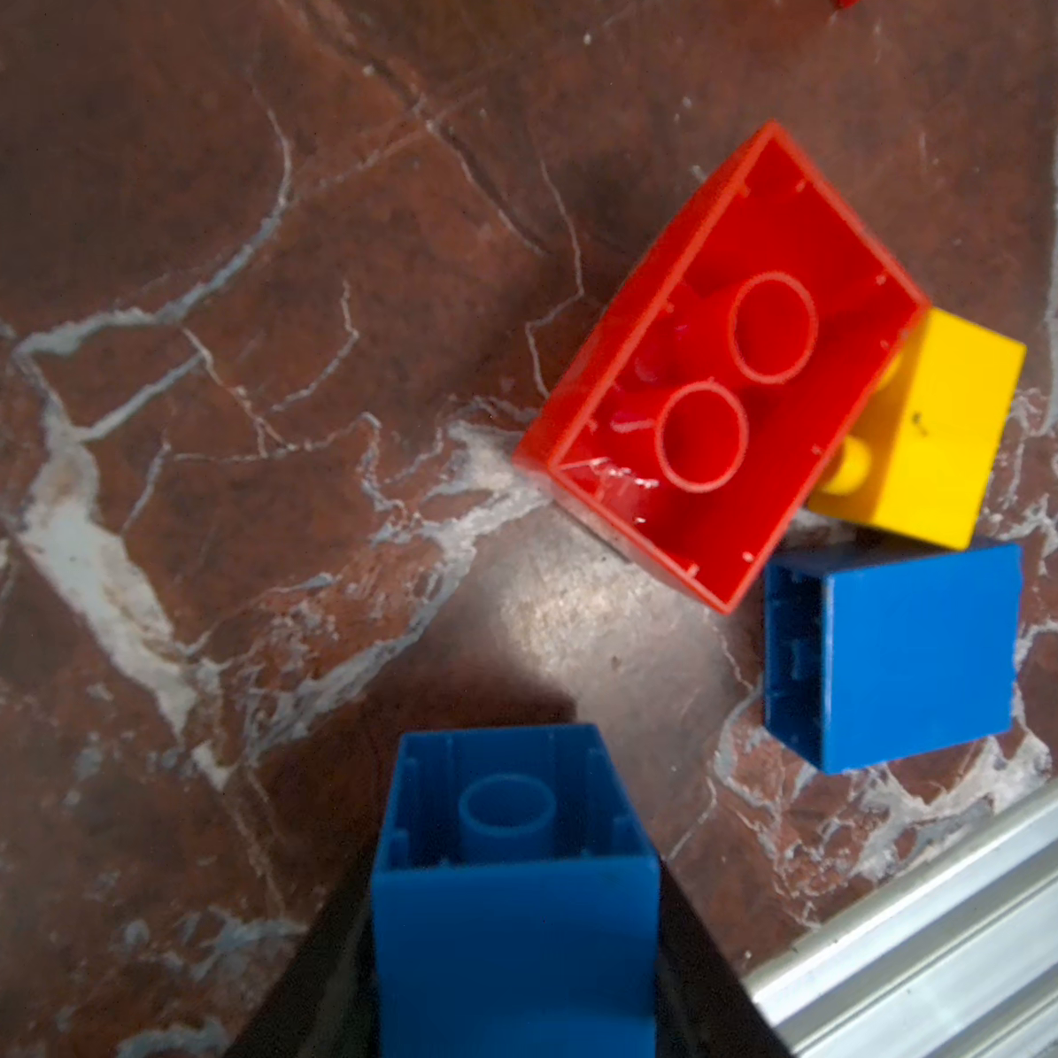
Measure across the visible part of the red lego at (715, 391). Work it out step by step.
Physical span ≈ 4.9 cm
Edge pixels: (614, 544), (841, 202)
Span in pixels = √((841 - 614)² + (544 - 202)²) = 410 px
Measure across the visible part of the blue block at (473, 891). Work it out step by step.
Physical span ≈ 3.2 cm
Edge pixels: (371, 891), (658, 891)
Span in pixels = 658 - 371 = 287 px
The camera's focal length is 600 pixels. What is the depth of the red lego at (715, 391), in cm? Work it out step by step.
Distance = focal length × physical span / span in pixels = 600 × 4.9 / 410 = 7.2 cm
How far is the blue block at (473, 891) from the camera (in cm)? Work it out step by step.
Distance = focal length × physical span / span in pixels = 600 × 3.2 / 287 = 6.7 cm
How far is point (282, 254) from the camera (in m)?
0.08
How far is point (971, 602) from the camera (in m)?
0.10
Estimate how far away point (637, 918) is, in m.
0.07
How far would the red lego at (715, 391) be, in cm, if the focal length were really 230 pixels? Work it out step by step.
Distance = focal length × physical span / span in pixels = 230 × 4.9 / 410 = 2.7 cm
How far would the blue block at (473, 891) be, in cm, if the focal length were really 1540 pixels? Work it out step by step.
Distance = focal length × physical span / span in pixels = 1540 × 3.2 / 287 = 17.2 cm
